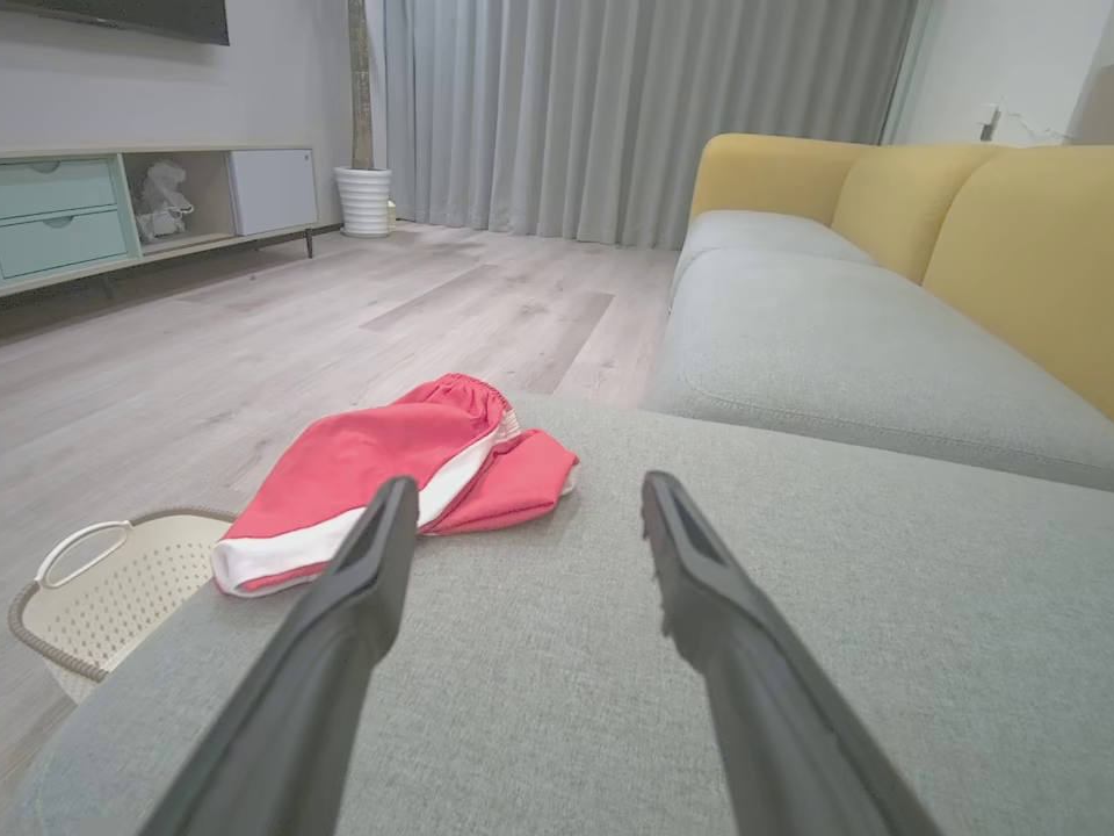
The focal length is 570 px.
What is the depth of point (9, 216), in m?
1.470
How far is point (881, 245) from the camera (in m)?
1.772
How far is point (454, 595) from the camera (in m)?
0.305
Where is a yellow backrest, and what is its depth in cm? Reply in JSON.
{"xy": [1100, 253], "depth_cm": 81.6}
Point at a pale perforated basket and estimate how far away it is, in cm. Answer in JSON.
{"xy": [85, 613], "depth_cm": 63.4}
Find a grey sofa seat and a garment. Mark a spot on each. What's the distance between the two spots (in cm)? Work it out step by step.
Grey sofa seat: at (817, 350), depth ≈ 75.3 cm
Garment: at (446, 439), depth ≈ 38.1 cm
Gap across the image ≈ 46.0 cm
Depth gap = 75.3 - 38.1 = 37.2 cm
Distance = √(gap across the image² + depth gap²) = √(46.0² + 37.2²) = 59.2 cm
